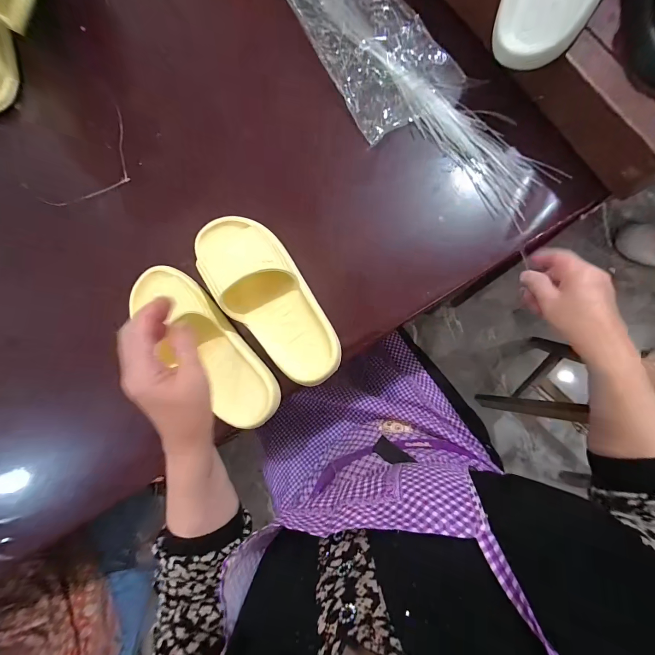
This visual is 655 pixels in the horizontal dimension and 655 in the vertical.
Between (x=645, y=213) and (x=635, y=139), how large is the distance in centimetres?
107.3

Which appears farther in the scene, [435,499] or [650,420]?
[650,420]

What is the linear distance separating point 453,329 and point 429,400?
67.0 cm

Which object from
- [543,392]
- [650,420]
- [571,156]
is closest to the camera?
[650,420]

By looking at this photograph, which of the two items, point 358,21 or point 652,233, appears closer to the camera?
point 358,21

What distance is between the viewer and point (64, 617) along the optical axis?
0.635m

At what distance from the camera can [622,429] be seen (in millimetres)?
301

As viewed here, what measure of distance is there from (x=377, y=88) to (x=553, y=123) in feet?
0.729

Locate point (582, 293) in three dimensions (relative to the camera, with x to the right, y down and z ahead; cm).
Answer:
(25.9, -3.5, 31.8)

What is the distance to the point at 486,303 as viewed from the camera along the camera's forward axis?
108.2 cm

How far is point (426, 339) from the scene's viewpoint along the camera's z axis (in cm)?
118.2

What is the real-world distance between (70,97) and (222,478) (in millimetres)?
716

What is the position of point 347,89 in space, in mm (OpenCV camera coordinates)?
(27, -324, 427)

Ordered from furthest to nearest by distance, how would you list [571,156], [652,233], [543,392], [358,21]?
[652,233] > [543,392] > [358,21] > [571,156]

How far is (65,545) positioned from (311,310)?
82.1 centimetres

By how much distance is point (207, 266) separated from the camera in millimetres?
408

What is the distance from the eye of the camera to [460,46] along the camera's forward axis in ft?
1.385

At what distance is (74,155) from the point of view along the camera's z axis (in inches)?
23.92

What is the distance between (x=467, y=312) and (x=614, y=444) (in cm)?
84.0

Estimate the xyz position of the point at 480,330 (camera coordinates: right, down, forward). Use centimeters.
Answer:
(54.0, 1.2, 110.2)

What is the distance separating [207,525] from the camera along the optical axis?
1.038 ft

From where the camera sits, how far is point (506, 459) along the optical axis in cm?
106.4

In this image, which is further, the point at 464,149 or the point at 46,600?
the point at 46,600
